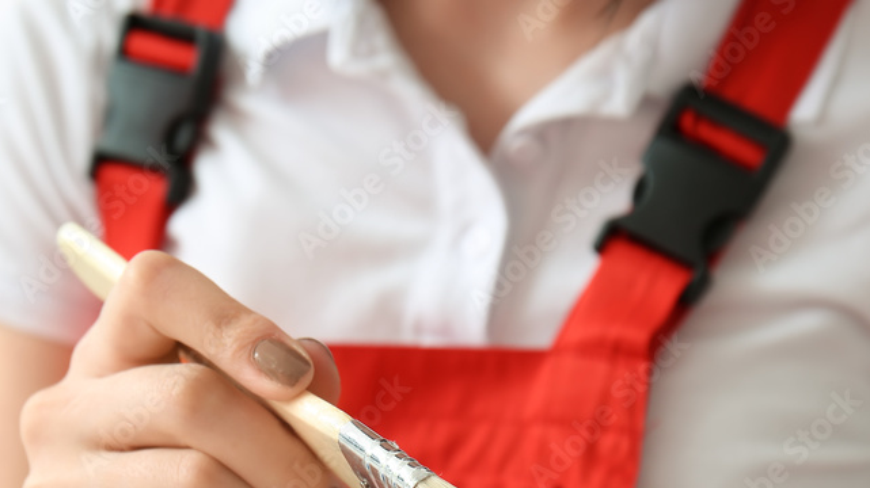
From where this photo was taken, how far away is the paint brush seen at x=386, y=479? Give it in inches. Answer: 17.8
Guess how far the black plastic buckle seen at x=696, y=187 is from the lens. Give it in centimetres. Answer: 61.1
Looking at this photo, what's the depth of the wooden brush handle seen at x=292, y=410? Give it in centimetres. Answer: 49.7
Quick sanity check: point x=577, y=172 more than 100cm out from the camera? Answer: Nope
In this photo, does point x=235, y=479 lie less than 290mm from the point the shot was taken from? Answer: Nope
